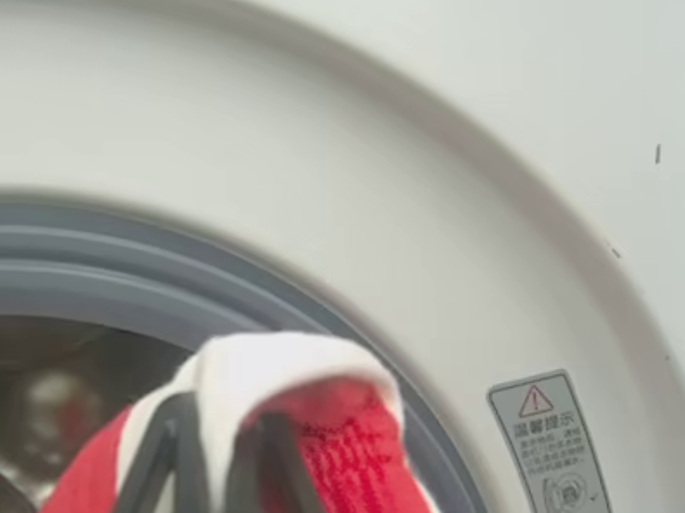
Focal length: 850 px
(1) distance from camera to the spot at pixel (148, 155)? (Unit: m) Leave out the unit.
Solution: 0.226
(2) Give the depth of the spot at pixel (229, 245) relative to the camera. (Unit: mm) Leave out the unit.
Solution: 238
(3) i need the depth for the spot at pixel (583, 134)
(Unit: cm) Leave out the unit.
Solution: 24.9
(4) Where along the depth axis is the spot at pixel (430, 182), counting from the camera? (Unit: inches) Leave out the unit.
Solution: 9.9
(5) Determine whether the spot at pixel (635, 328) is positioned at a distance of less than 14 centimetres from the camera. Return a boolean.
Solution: false
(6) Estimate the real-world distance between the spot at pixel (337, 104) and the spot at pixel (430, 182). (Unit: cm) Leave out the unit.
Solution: 3.6
